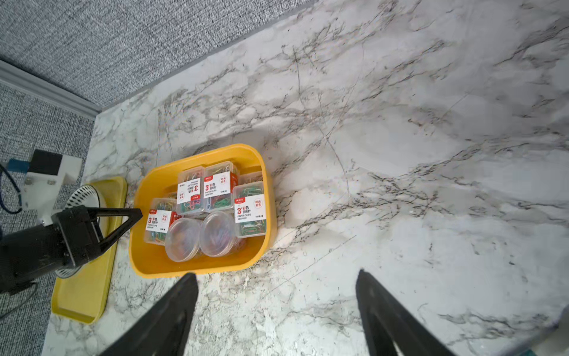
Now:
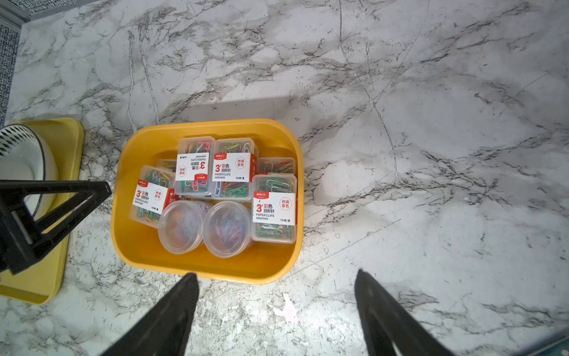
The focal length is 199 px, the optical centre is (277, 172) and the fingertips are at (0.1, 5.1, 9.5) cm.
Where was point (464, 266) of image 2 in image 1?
[417, 276]
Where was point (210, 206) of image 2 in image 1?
[203, 219]
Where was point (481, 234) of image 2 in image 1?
[429, 244]
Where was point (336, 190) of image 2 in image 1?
[302, 214]
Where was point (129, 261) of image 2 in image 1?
[143, 274]
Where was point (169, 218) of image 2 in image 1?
[173, 235]
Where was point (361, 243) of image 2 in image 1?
[324, 259]
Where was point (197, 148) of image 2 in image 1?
[192, 177]
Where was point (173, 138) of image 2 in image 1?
[175, 175]
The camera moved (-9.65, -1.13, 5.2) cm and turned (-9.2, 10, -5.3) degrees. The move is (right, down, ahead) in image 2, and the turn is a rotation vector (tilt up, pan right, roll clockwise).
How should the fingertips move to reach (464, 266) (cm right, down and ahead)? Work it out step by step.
Same point in image 1: (417, 276)
Lens distortion: small
Corrected for the turn = (417, 276) rotated by (9.2, -10, 5.3) degrees = (356, 240)
Shift in x = 356 - 464 = -108 px
Pixels from centre = 356 - 277 = 79 px
Depth = (focal length * move right - pixels from centre * move ahead) / shift = (199 * (-9.65) - 79 * 5.2) / (-108) = (-1920.35 - 410.8) / (-108) = -2331.15 / (-108) = 21.6 cm
Right of the camera ~ 20.3 cm
Down from the camera ~ 9.5 cm
Offset = (right, down, depth) - fingertips = (20.3, 9.5, 21.6) - (0.1, 5.1, 9.5) = (20.2, 4.4, 12.1) cm
Would the fingertips close on that exact spot? no
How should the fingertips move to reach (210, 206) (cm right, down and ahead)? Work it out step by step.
Same point in image 1: (203, 219)
Lens distortion: small
Corrected for the turn = (203, 219) rotated by (9.2, -10, 5.3) degrees = (160, 180)
Shift in x = 160 - 210 = -50 px
Pixels from centre = 160 - 277 = -117 px
Depth = (focal length * move right - pixels from centre * move ahead) / shift = (199 * (-9.65) - (-117) * 5.2) / (-50) = (-1920.35 - (-608.4)) / (-50) = -1311.95 / (-50) = 26.2 cm
Right of the camera ~ -8.8 cm
Down from the camera ~ 4.2 cm
Offset = (right, down, depth) - fingertips = (-8.8, 4.2, 26.2) - (0.1, 5.1, 9.5) = (-8.9, -0.9, 16.7) cm
Would the fingertips close on that exact spot? no
